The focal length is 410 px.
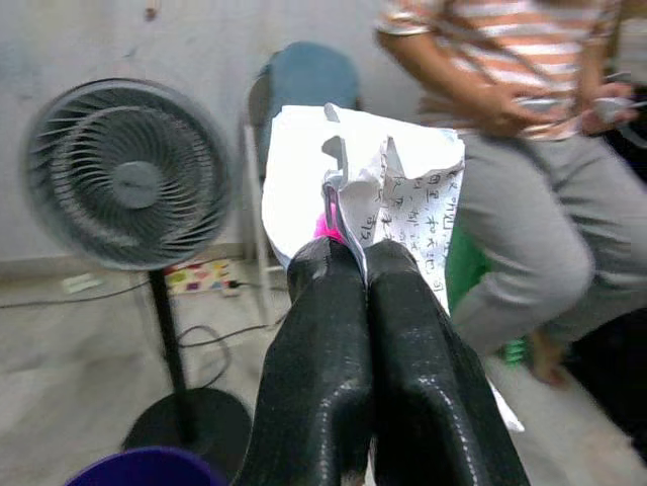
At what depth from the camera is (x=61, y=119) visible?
488 mm

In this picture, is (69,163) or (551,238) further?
(551,238)

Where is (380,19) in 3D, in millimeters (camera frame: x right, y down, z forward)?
(120, -450, 836)

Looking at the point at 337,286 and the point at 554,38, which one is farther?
the point at 554,38

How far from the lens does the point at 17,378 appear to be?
42.05 inches

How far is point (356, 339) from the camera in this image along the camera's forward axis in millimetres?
61

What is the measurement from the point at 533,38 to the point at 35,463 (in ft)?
4.335

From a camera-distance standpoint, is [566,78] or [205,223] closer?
[205,223]

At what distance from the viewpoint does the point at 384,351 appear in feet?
0.202

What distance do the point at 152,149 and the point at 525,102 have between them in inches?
24.67

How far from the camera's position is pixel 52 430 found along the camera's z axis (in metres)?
0.938

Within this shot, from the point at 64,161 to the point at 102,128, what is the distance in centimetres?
6.3

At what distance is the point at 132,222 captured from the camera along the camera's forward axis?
55.5cm

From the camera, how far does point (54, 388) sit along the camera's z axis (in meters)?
1.042

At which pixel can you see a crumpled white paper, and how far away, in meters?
(390,196), 0.118 meters

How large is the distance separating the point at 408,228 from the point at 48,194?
53.8 centimetres

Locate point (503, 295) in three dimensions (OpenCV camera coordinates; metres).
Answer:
(0.305, 0.092, 0.689)

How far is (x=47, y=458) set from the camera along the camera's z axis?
0.883 metres
